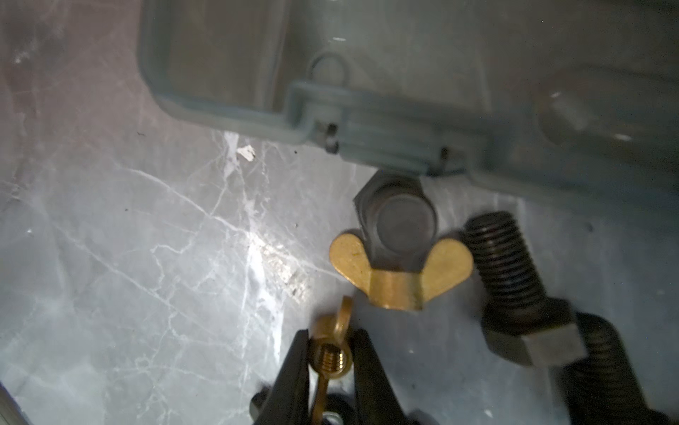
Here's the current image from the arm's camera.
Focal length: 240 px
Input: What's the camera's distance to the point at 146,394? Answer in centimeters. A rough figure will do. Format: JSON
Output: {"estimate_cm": 12}
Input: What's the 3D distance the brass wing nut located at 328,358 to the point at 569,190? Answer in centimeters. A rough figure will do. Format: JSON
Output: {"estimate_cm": 10}
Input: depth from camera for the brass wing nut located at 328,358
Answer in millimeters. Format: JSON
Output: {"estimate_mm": 90}
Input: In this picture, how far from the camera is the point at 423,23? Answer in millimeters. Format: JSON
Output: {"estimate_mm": 82}
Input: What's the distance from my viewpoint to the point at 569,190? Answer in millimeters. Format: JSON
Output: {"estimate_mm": 79}
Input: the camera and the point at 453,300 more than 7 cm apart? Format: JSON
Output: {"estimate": true}
